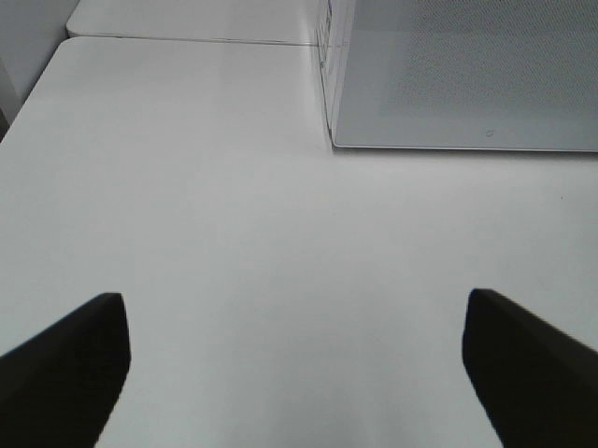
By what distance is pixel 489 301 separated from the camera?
10.9cm

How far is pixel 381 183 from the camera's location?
0.509 m

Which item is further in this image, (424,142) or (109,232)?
(424,142)

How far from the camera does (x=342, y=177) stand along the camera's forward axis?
514 millimetres

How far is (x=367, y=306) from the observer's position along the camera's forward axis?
1.336ft

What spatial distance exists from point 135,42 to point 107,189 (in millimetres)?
300

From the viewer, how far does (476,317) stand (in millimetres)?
114

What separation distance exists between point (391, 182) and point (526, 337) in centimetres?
42.4

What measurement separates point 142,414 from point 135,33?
564 millimetres

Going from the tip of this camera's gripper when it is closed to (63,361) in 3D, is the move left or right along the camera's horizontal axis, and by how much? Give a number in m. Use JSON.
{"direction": "left", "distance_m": 0.045}

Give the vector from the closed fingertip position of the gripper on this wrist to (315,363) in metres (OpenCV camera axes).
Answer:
(0.015, 0.096, 0.248)

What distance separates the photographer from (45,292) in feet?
1.311

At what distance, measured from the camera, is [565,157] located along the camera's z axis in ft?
1.799

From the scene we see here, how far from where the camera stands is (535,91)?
1.548 ft

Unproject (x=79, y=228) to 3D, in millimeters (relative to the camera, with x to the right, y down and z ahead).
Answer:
(-210, 24, 449)

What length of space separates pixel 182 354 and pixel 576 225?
0.406 m

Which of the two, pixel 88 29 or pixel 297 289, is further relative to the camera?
pixel 88 29

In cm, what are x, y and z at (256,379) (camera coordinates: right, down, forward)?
(-3.1, 13.6, 35.8)

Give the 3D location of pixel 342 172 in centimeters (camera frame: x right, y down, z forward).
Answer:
(5.1, -3.6, 51.9)

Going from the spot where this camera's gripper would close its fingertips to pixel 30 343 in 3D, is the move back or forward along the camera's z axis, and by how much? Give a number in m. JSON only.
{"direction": "back", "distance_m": 0.030}

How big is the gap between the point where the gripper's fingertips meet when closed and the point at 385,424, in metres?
0.264

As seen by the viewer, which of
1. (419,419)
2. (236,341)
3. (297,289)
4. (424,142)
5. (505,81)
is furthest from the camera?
(424,142)

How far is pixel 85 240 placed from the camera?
439 mm

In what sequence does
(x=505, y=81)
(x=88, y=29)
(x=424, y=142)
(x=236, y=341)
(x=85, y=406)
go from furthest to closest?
(x=88, y=29) > (x=424, y=142) > (x=505, y=81) > (x=236, y=341) > (x=85, y=406)

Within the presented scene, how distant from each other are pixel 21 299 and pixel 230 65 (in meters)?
0.404

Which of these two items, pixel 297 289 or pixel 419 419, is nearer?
pixel 419 419

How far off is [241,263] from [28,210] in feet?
0.726
